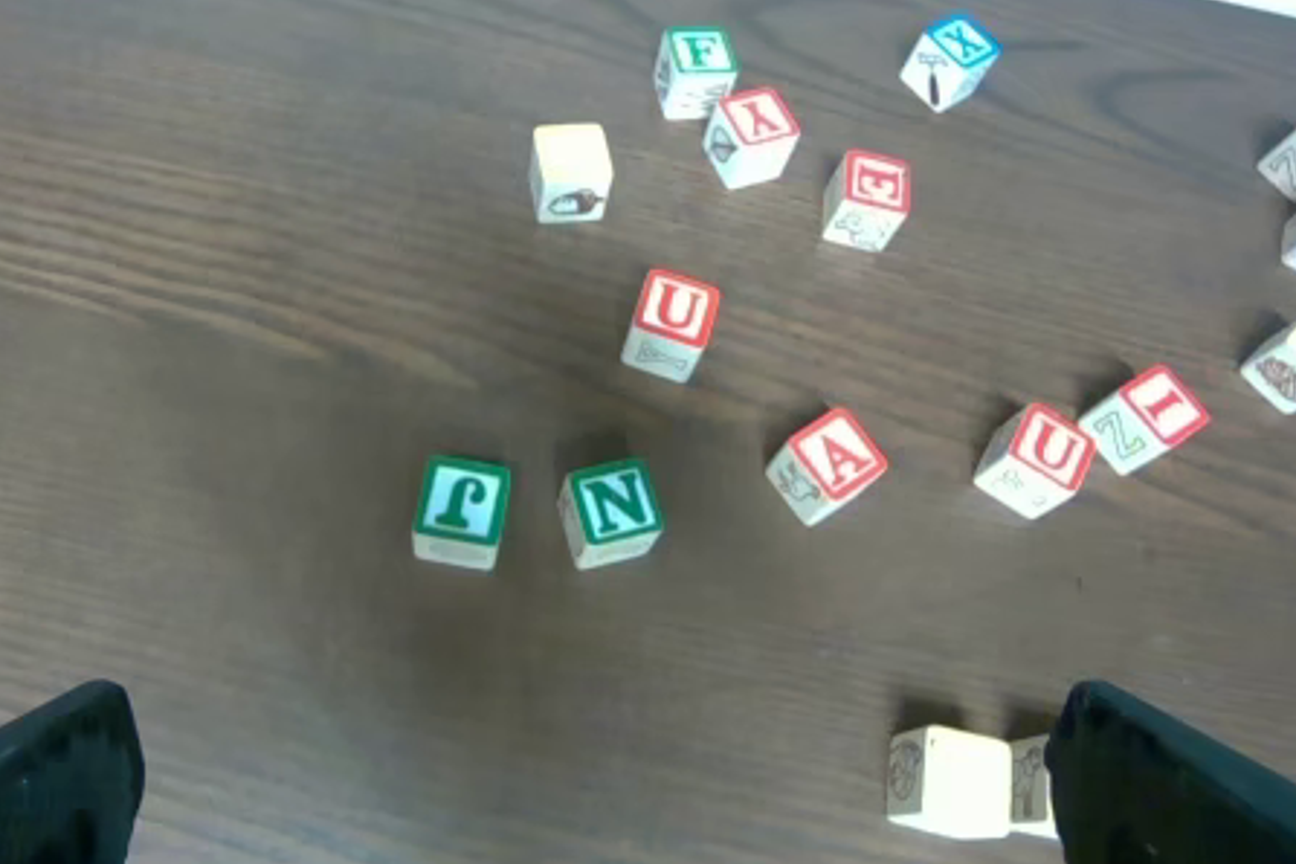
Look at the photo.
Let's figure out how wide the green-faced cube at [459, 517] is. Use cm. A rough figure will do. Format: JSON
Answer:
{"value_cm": 3}
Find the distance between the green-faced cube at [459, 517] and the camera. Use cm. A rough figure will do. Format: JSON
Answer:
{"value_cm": 33}
